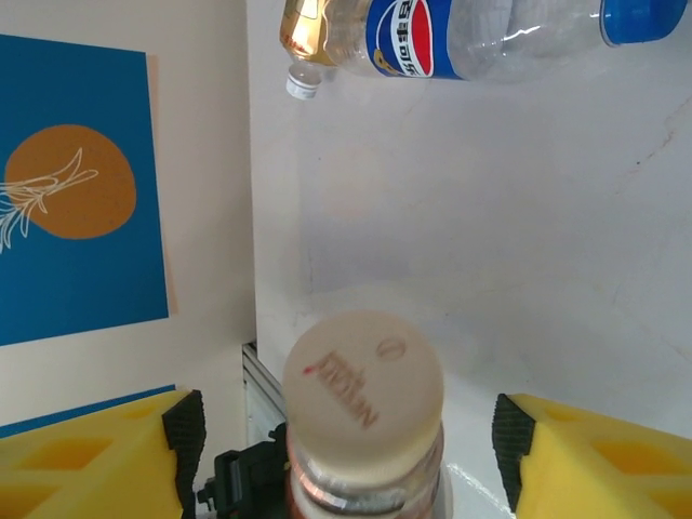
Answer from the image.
(1) Which way should the wrist shift in the image, right or left, to go from hovering above the cap located at [628, 21] to hovering above the Pepsi bottle located at [479, 40]?
Solution: left
(2) Poking the Pepsi bottle located at [479, 40] so it moves toward the image's vertical centre line: left or right side?
Solution: right
